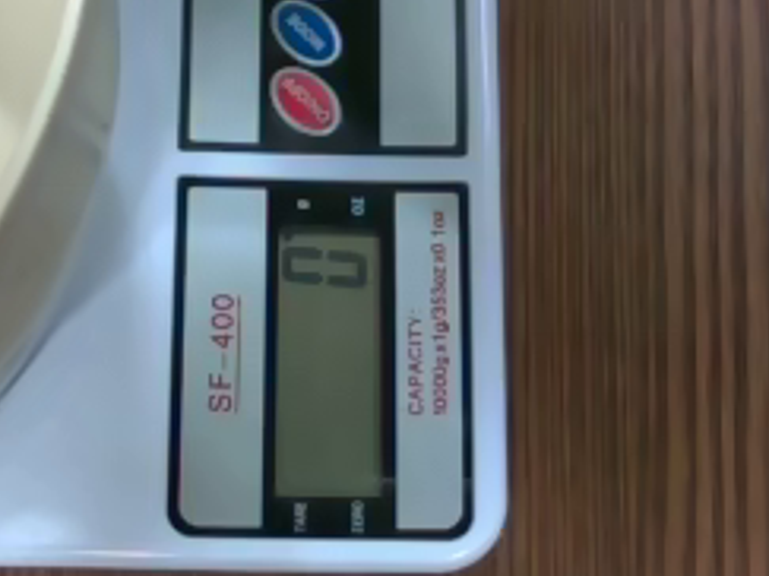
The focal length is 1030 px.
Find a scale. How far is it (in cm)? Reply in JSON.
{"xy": [245, 422], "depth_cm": 19.1}
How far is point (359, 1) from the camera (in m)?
0.203
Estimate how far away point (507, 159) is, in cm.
21.5
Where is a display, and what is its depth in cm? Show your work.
Position in the image: (330, 257)
Opposite edges: (330, 229), (330, 498)
Size in pixels = 498 - 229 = 269 px
Physical size ≈ 5.1 cm
Depth = focal length · physical size / size in pixels = 1030 · 5.1 / 269 = 19.5 cm
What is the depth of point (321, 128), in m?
0.200
